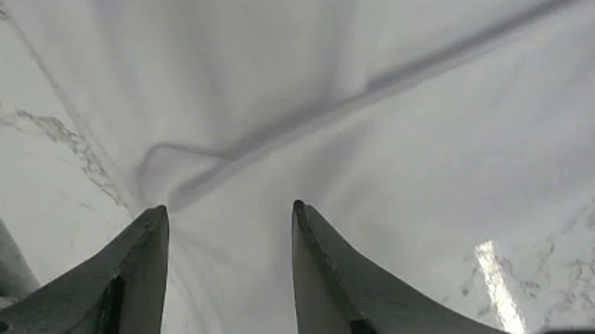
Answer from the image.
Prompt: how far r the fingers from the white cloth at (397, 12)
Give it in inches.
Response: about 7.5 in

